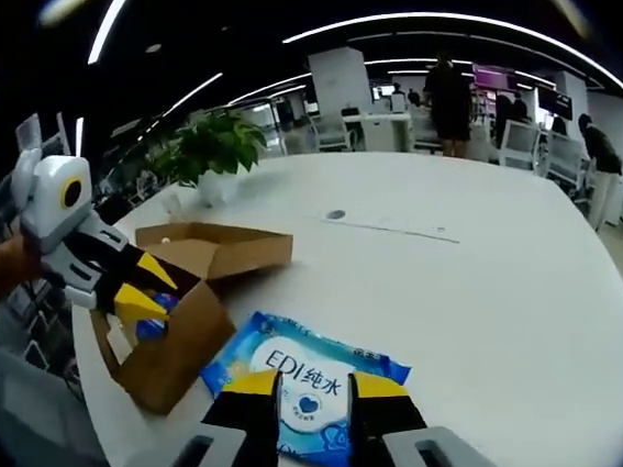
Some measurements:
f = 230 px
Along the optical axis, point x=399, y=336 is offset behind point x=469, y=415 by 4 inches.
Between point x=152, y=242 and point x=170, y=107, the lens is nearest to point x=152, y=242.
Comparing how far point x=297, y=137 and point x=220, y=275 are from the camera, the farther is point x=297, y=137.
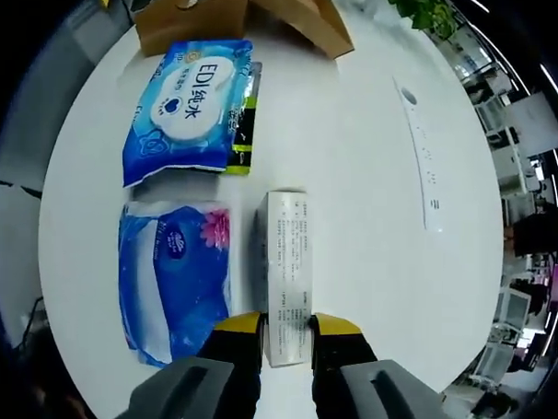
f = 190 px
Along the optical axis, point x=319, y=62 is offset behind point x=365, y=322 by 2 inches.
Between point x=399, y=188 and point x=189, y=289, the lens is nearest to point x=189, y=289.
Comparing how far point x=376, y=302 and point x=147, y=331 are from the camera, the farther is point x=376, y=302.
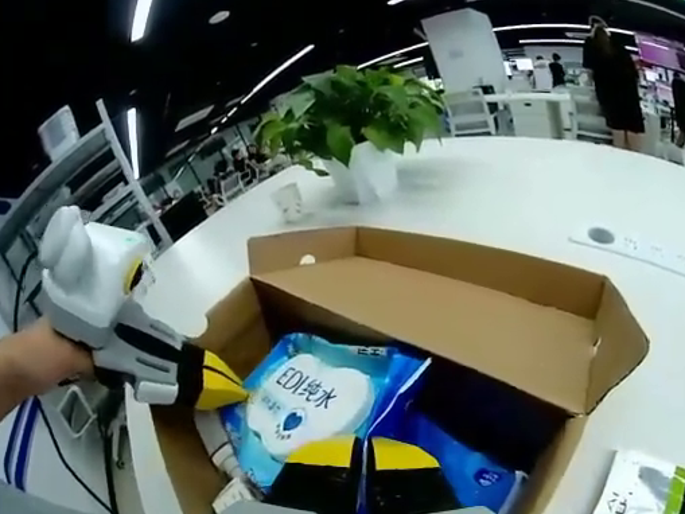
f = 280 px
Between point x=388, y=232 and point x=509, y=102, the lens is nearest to point x=388, y=232.
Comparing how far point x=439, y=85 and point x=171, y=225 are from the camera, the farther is point x=439, y=85.
